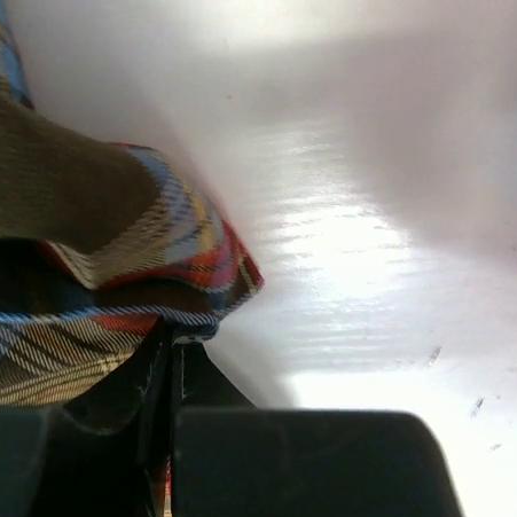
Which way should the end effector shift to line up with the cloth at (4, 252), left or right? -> left
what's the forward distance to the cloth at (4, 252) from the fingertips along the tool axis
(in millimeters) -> roughly 5 mm
